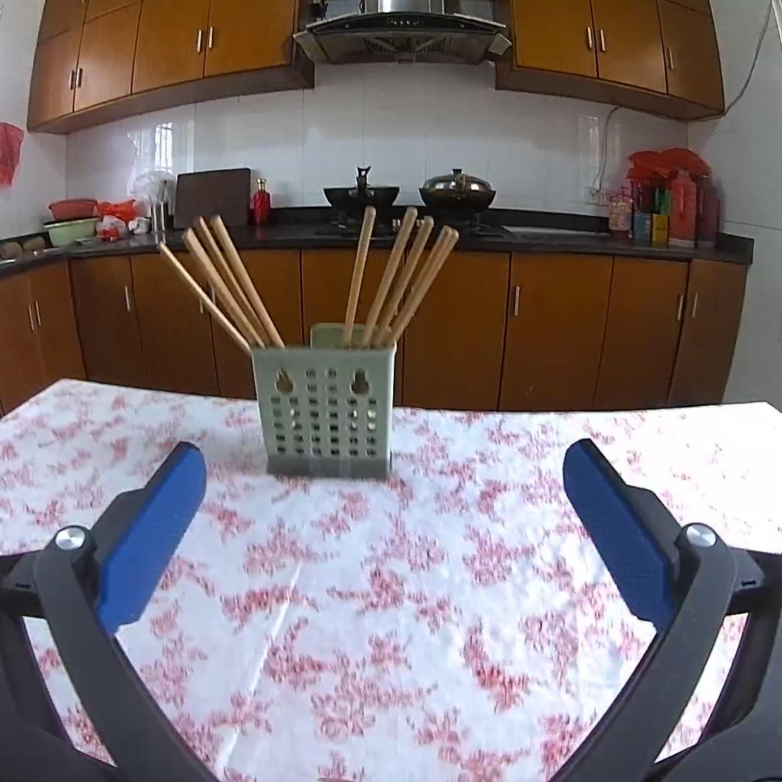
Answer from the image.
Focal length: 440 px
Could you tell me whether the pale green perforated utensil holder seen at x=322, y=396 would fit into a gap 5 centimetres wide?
no
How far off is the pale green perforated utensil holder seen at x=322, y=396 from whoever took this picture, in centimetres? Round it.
Its depth is about 39 centimetres.
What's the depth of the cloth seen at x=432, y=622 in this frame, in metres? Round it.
Maybe 0.25 metres.
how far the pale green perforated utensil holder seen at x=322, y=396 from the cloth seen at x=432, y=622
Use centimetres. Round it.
My estimate is 22 centimetres.
